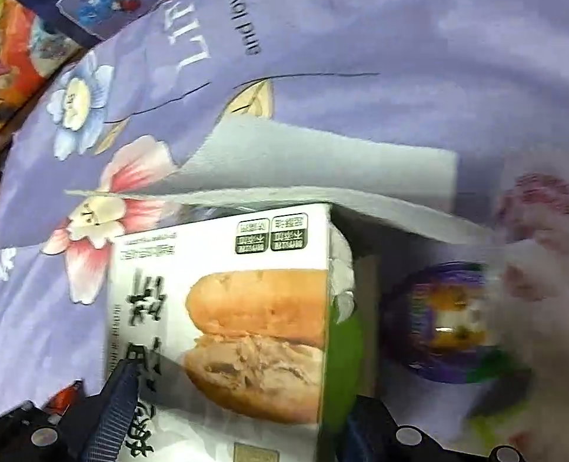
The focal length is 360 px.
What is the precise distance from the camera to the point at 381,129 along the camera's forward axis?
0.611 feet

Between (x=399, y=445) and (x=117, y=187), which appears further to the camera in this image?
(x=117, y=187)

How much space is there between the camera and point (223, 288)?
0.11 m

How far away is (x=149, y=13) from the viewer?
11.26 inches

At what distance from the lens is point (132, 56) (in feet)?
0.99

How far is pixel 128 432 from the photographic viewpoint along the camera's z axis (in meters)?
0.11

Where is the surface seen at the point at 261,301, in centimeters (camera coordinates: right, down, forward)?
(-0.6, 2.0, 9.9)

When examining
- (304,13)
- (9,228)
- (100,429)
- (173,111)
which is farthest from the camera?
(9,228)

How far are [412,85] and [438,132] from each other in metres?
0.03

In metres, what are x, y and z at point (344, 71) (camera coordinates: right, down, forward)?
(0.038, -0.095, 0.200)

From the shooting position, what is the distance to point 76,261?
0.27 meters

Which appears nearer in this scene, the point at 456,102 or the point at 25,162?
the point at 456,102

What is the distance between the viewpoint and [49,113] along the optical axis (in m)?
0.38

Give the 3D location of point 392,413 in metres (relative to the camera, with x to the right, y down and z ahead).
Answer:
(0.051, 0.079, 0.142)

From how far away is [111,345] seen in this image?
12.5 centimetres

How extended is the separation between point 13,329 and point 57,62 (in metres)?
0.42

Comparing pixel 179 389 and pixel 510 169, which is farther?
pixel 510 169

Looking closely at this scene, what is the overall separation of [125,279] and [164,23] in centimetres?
25.9

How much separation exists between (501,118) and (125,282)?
0.20 meters

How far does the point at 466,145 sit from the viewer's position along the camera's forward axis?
0.17 meters

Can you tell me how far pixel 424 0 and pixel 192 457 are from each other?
10.99 inches

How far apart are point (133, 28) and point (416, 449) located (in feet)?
1.25

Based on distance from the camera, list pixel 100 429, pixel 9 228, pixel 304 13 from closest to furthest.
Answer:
pixel 100 429, pixel 304 13, pixel 9 228
